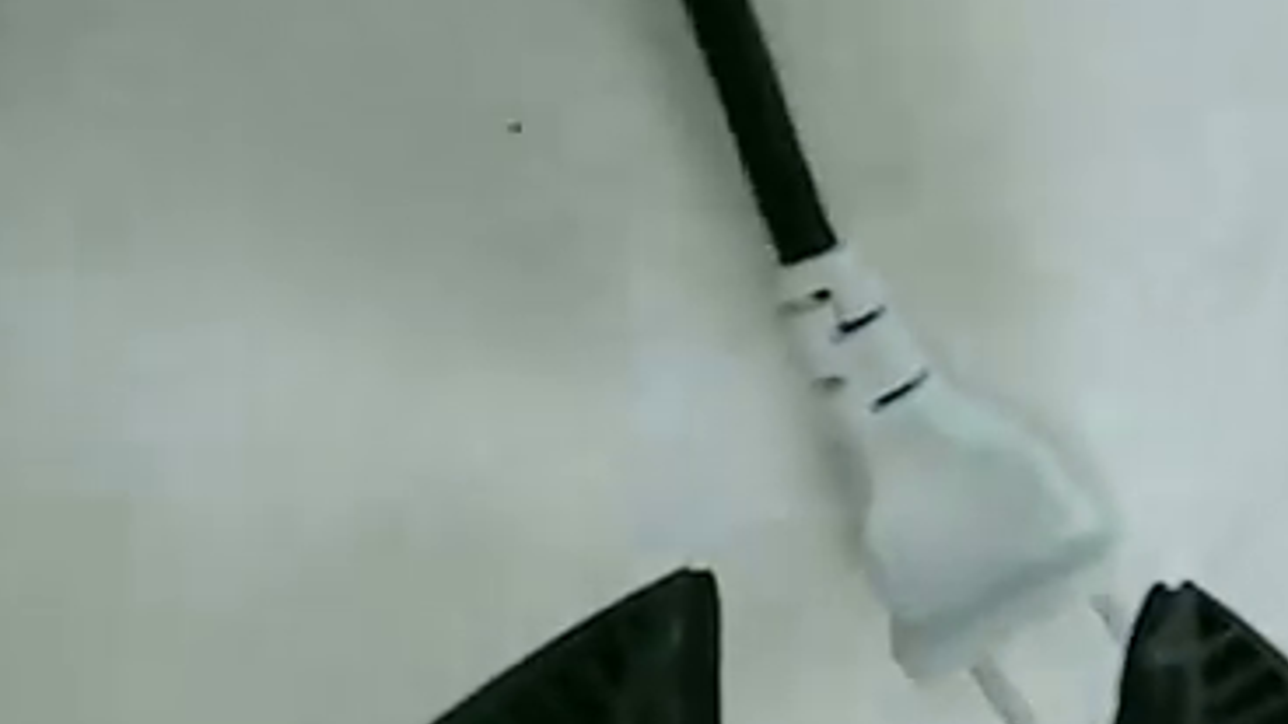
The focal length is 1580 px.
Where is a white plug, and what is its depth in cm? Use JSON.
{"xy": [985, 536], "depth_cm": 14.9}
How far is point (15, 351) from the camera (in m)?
0.14
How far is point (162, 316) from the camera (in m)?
0.14
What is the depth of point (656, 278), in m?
0.14
